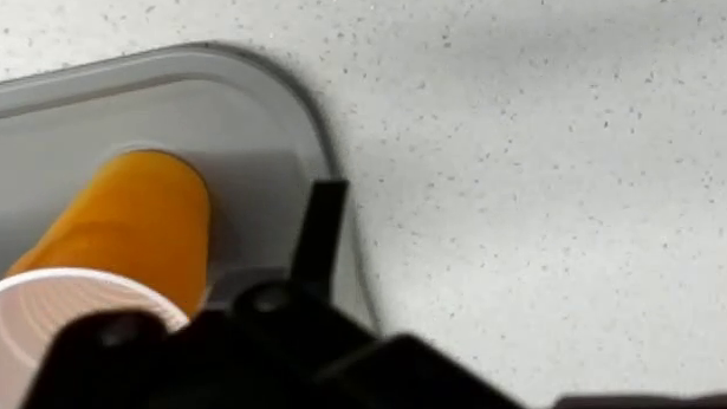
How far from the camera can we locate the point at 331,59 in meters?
0.394

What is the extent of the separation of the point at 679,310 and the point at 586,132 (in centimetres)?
13.0

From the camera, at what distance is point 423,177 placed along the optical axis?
1.408ft

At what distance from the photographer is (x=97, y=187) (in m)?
0.387

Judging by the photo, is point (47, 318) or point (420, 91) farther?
point (420, 91)

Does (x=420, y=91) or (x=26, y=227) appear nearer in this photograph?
(x=420, y=91)

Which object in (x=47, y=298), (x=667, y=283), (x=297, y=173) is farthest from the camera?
(x=667, y=283)

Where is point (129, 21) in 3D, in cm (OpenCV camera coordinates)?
(-10.3, -8.1, 38.3)

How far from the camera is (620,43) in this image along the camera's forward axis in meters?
0.391

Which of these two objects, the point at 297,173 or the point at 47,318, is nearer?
the point at 47,318

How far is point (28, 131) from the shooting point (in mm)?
410

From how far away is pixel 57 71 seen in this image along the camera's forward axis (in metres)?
0.390

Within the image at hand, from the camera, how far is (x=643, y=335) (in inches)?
19.21

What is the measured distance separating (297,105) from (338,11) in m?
0.047

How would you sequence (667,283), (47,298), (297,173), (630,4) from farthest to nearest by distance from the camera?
(667,283), (297,173), (630,4), (47,298)

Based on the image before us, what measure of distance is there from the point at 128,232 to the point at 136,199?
31 mm

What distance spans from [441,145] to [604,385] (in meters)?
0.191

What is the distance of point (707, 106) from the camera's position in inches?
16.11

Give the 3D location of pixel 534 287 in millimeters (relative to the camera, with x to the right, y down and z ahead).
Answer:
(93, 45, 468)

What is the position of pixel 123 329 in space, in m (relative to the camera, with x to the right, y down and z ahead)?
(-0.030, 0.015, 0.112)

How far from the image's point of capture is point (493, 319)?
47.9cm

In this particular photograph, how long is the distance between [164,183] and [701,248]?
0.278 m

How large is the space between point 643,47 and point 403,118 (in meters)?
0.118
